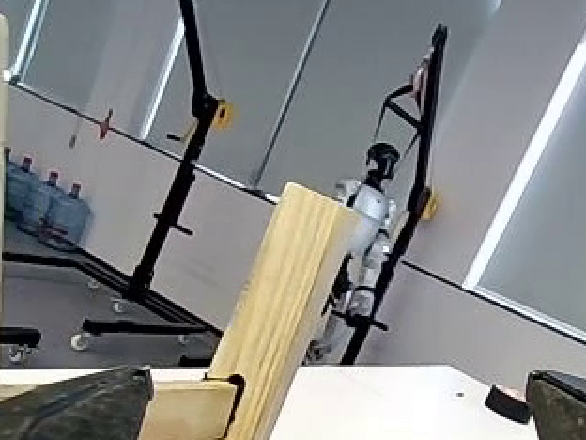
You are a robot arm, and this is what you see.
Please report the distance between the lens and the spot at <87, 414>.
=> 7.9 centimetres
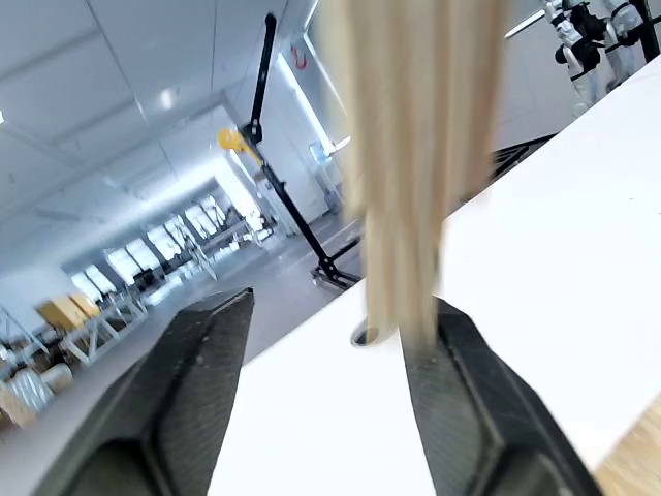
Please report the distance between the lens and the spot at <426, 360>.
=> 7.2 centimetres
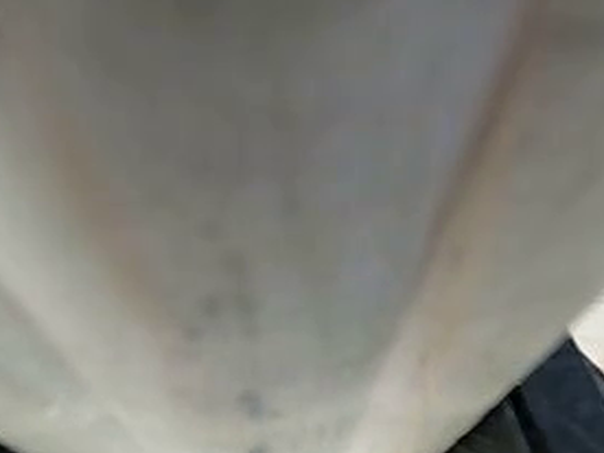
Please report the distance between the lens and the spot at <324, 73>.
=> 4.0 centimetres
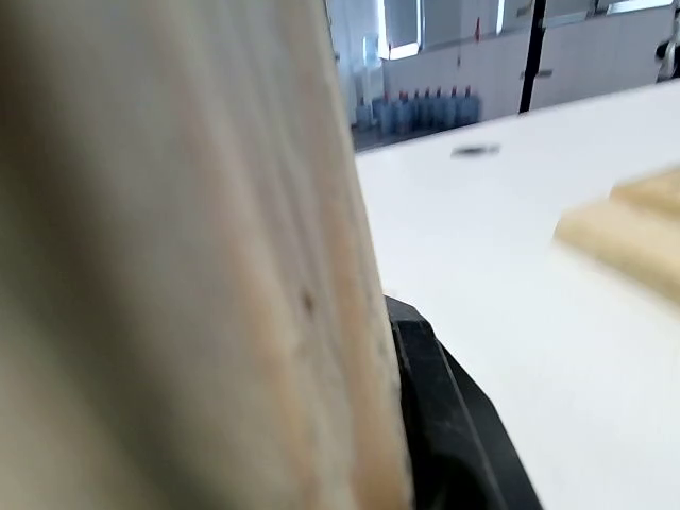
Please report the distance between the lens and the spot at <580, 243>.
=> 20.3 centimetres
